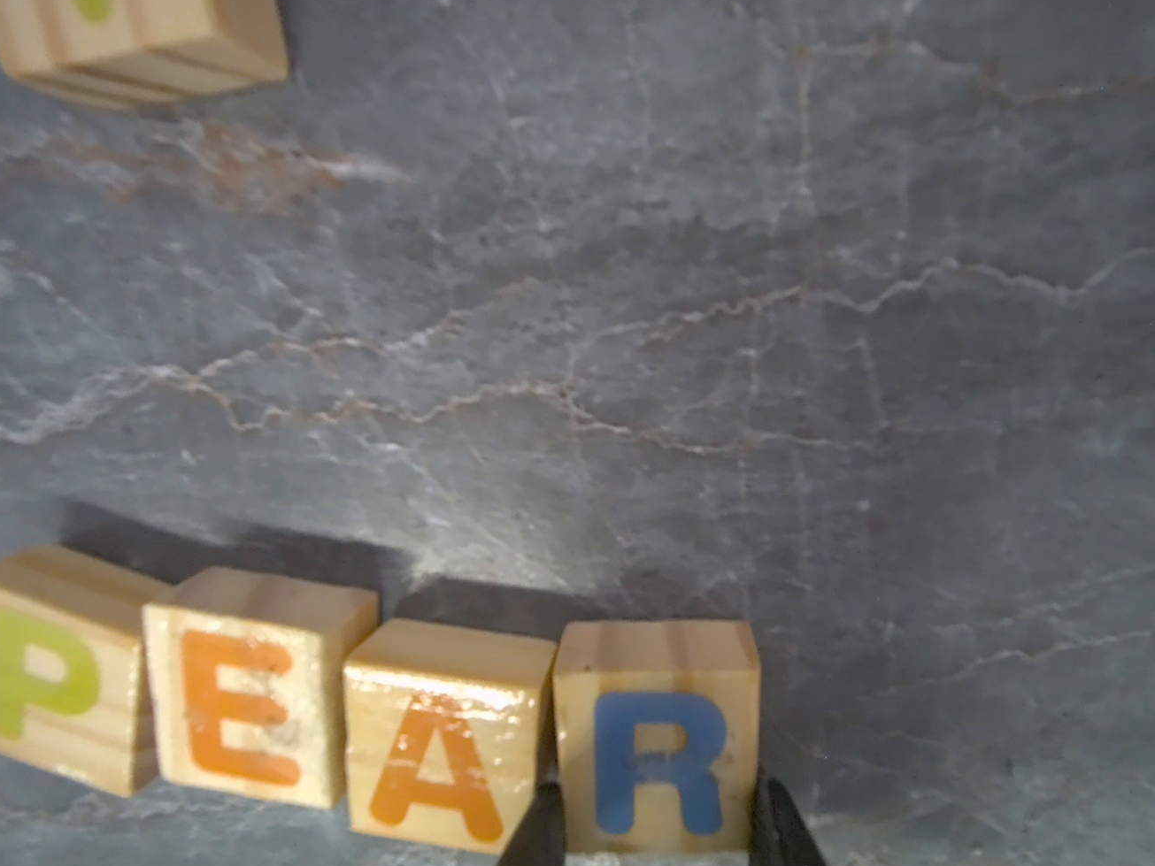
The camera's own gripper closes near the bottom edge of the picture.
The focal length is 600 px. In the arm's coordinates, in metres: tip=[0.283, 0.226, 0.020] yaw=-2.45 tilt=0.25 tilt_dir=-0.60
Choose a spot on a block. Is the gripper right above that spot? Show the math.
Block: pixel (54, 701)
Going straight down, the gripper lands at: (652, 824)
Error right in the image ≈ -0.095 m
Error up in the image ≈ 0.019 m
Image right, in the arm's axes = (cos(yaw), sin(yaw)) = (cos(-2.45), sin(-2.45)) = (-0.770, -0.638)
Image up, in the arm's axes = (-sin(yaw), cos(yaw)) = (0.638, -0.770)
Move = error right × image right + error up × image up = -0.095 × (-0.770, -0.638) + 0.019 × (0.638, -0.770) = (0.085, 0.046) m
Goal = tip + move = (0.283, 0.226) + (0.085, 0.046) = (0.368, 0.272) m
Distance to move = √(0.085² + 0.046²) = 0.097 m
Lined up (within 0.02 m)? 0.097 ≥ 0.02, so no
